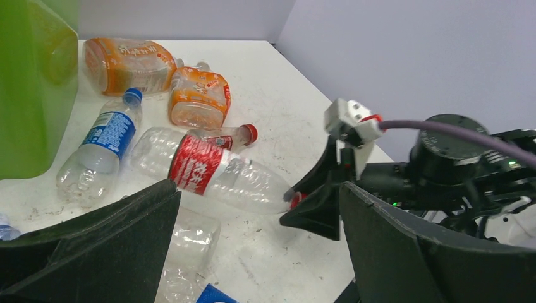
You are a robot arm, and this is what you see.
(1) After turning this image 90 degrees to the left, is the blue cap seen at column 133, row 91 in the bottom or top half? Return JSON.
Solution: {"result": "bottom"}
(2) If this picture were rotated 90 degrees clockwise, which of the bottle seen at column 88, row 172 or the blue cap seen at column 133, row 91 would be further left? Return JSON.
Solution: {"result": "the bottle"}
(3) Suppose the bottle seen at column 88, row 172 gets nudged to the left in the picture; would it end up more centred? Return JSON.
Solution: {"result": "no"}
